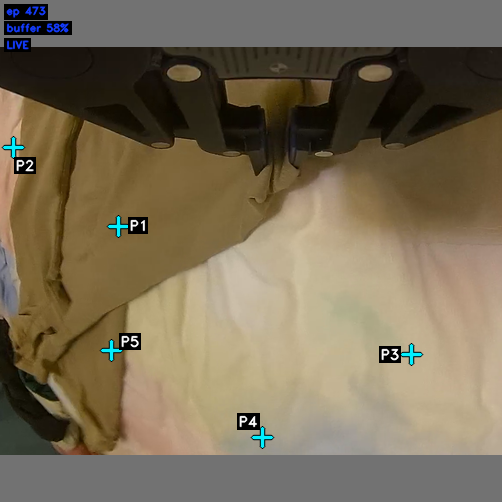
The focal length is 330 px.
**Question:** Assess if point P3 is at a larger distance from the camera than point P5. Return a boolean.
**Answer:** False

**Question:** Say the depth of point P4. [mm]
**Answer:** 277

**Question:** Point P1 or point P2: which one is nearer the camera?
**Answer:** point P1

